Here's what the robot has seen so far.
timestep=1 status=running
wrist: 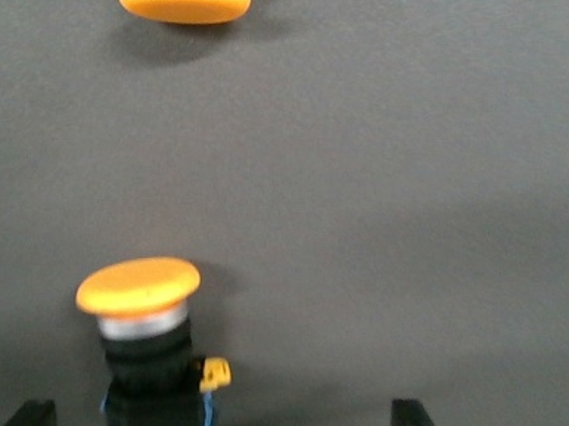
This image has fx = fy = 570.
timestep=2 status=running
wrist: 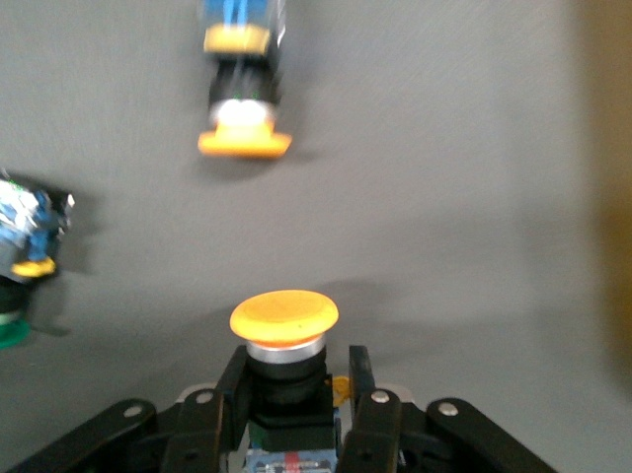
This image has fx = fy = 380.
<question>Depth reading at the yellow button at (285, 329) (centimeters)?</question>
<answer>Maybe 12.5 cm.</answer>
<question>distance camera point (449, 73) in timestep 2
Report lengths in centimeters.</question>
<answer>Around 18.3 cm.</answer>
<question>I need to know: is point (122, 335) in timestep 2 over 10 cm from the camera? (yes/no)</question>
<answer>yes</answer>
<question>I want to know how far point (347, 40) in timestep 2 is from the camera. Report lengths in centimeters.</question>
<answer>It's about 18.0 cm away.</answer>
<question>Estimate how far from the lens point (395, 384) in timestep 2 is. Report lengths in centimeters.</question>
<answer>It's about 20.9 cm away.</answer>
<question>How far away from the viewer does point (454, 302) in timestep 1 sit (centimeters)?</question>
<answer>Close to 20.8 cm.</answer>
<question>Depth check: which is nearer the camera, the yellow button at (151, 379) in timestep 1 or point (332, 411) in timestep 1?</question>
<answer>Should be the yellow button at (151, 379) in timestep 1.</answer>
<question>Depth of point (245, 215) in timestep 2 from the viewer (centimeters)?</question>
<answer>I'd say 19.2 cm.</answer>
